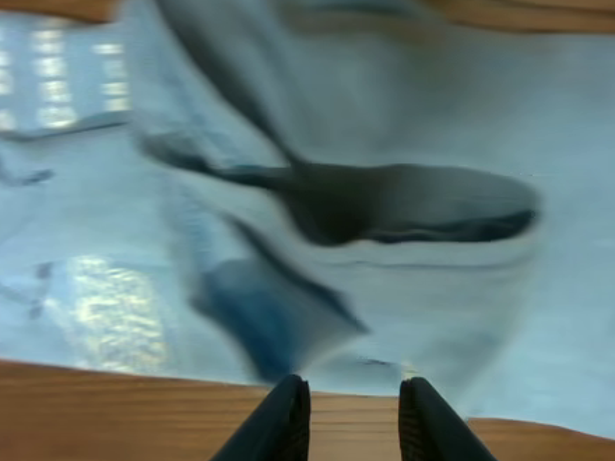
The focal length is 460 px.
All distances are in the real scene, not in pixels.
The vector from point (201, 408) to point (35, 341) has a length of 87mm.
Relative to the camera, point (201, 408) sits at a depth of 241mm.
The distance between the lens and point (555, 275) is 169mm.
The distance from the camera to point (67, 74) is 163mm.
Looking through the camera, point (352, 229) is about 174mm away.
